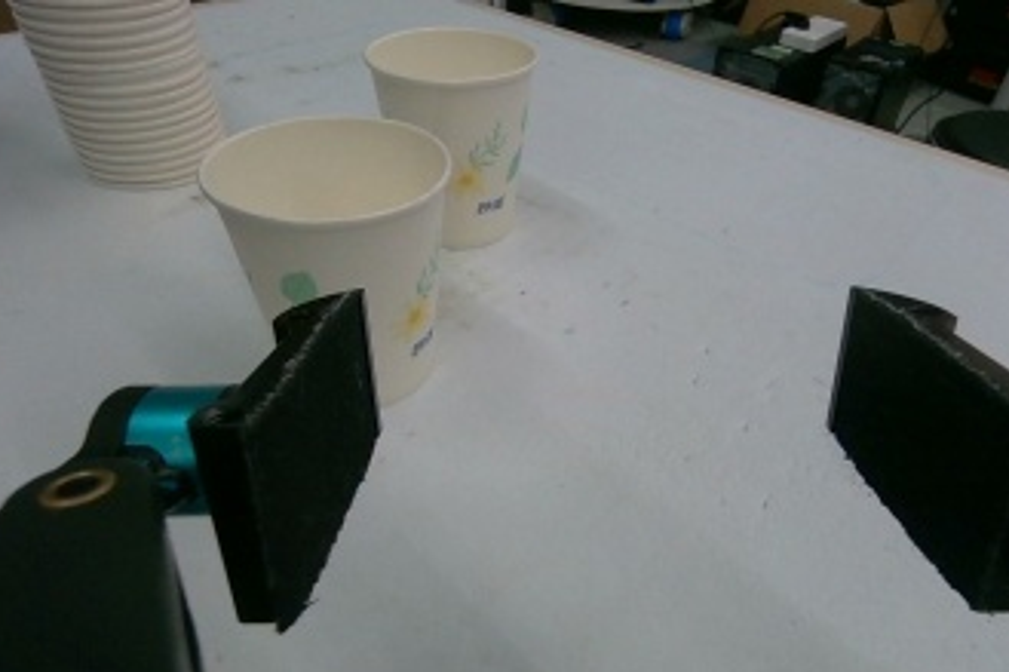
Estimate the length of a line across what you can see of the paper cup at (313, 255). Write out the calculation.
Physical size: about 5.7 cm
Edge pixels: (237, 249), (435, 266)
Size in pixels = sqrt((435 - 237)^2 + (266 - 249)^2) = 199 px
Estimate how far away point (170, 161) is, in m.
0.335
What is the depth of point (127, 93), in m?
0.310
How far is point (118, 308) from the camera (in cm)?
26.7
